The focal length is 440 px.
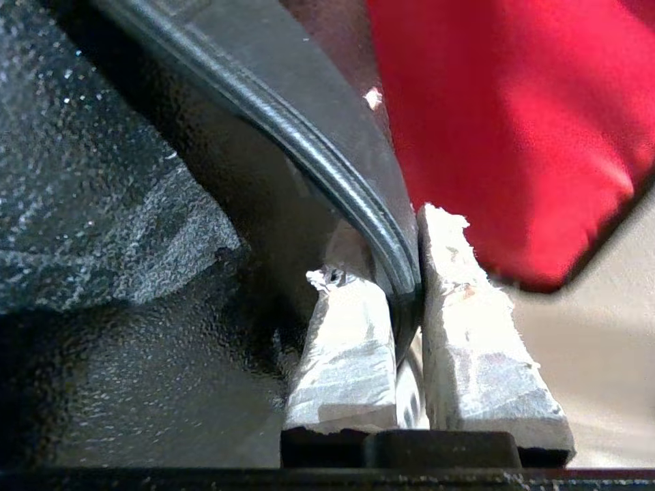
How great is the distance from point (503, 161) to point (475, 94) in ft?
0.14

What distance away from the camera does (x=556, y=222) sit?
24.7 centimetres

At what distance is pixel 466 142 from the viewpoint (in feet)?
0.77

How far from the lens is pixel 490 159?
0.771 feet

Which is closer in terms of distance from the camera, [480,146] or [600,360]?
[480,146]

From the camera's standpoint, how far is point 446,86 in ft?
0.70

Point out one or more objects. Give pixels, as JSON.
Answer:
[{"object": "case", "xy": [245, 171]}]

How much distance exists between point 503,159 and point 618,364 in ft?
0.73

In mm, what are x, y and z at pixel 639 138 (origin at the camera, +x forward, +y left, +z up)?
(187, -142, 49)

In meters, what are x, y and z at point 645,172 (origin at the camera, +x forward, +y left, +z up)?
(0.198, -0.153, 0.035)

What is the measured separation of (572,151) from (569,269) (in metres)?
0.10

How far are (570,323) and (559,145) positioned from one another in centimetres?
16.9

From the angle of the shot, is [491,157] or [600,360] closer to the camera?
[491,157]

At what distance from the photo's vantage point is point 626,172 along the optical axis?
0.20 metres

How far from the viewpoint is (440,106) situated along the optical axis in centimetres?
22.3

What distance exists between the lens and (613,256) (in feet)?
0.81

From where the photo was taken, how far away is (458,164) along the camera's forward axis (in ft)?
0.81
